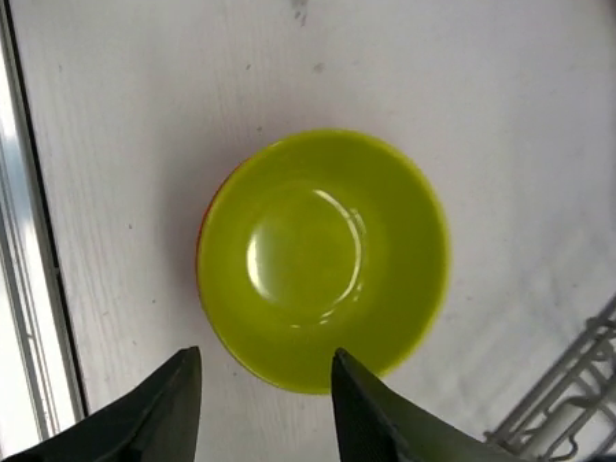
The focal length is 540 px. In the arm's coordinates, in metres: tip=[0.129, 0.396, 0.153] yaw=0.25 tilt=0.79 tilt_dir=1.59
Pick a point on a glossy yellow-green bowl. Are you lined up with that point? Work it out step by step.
Glossy yellow-green bowl: at (321, 257)
Where the gripper would land if it went straight down: (219, 293)
Offset right in the image ≈ 0.057 m
Offset up in the image ≈ 0.012 m
Image right, in the arm's axes = (cos(yaw), sin(yaw)) = (cos(0.25), sin(0.25)) = (0.969, 0.247)
Image up, in the arm's axes = (-sin(yaw), cos(yaw)) = (-0.247, 0.969)
Move = offset right × image right + offset up × image up = 0.057 × (0.969, 0.247) + 0.012 × (-0.247, 0.969) = (0.052, 0.026) m
Goal = tip + move = (0.129, 0.396) + (0.052, 0.026) = (0.181, 0.422) m
Length of the move = √(0.052² + 0.026²) = 0.058 m
Lined up (within 0.02 m)? 0.058 ≥ 0.02, so no
